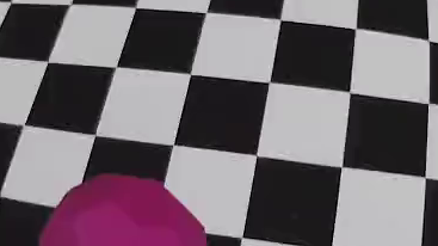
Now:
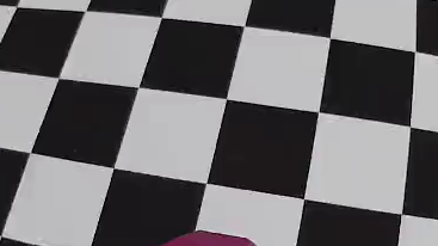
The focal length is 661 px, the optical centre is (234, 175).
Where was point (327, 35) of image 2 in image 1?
[278, 17]
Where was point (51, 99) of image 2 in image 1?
[42, 80]
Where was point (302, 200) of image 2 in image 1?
[255, 156]
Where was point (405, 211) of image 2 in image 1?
[345, 165]
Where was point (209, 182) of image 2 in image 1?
[176, 144]
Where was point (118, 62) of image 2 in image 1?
[98, 47]
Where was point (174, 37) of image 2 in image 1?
[147, 24]
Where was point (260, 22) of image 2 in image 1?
[220, 8]
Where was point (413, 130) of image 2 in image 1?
[352, 95]
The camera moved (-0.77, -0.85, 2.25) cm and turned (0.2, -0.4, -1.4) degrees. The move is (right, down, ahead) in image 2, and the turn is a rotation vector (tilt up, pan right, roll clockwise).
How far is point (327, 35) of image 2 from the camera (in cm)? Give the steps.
In image 1: (278, 17)
Lens distortion: too large to triangulate
Estimated depth ≈ 14.8 cm
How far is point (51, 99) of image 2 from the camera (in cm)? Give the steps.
In image 1: (42, 80)
Lens distortion: too large to triangulate
Estimated depth ≈ 14.5 cm
